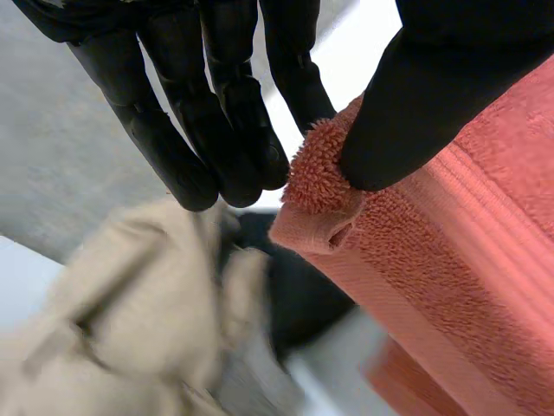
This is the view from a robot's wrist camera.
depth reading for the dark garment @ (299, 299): 0.27 metres
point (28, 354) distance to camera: 0.24 metres
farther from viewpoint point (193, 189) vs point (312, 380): point (312, 380)
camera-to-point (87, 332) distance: 0.25 metres
